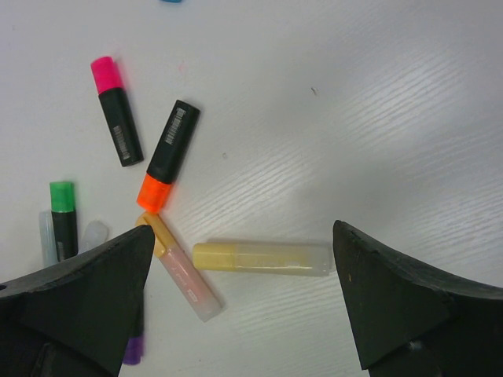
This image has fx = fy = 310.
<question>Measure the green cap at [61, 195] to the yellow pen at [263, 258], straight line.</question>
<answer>238 millimeters</answer>
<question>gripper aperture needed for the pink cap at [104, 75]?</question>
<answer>25 millimeters</answer>
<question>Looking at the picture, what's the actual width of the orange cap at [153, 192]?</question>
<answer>26 millimeters</answer>
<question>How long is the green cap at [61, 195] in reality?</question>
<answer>34 millimeters</answer>
